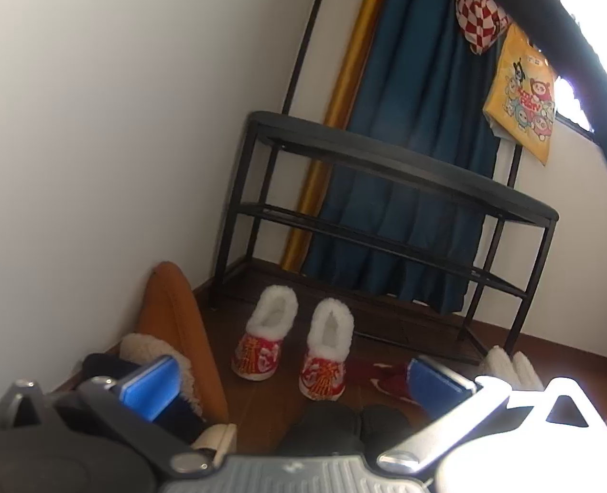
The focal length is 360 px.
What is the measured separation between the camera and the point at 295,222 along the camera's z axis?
798 millimetres

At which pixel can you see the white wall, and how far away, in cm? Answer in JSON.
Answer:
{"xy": [74, 140], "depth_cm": 27.6}

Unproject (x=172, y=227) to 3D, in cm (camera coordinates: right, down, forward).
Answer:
(-21.3, -3.4, 55.5)

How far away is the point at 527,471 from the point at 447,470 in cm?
1.6

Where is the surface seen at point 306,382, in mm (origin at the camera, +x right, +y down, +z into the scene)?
(5, 228, 568)

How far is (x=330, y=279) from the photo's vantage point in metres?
1.09

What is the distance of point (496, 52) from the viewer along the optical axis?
0.89 meters

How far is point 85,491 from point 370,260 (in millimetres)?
1080

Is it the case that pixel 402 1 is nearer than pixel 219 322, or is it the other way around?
pixel 219 322

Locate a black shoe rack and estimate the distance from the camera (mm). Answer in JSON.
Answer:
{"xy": [385, 217], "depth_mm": 1079}

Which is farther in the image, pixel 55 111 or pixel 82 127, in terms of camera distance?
pixel 82 127

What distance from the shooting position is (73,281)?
0.33 metres

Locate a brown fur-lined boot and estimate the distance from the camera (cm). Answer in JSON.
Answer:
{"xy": [174, 317], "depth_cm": 44.6}

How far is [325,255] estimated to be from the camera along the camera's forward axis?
3.640 feet

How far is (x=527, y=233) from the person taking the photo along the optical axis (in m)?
1.12

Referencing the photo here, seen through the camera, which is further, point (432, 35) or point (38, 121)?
point (432, 35)

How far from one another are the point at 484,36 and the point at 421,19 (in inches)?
8.56

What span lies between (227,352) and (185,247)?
8.48 inches

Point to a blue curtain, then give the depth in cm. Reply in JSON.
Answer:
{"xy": [413, 117], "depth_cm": 101.8}

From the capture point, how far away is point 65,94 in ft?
0.79

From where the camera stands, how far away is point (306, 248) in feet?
3.70
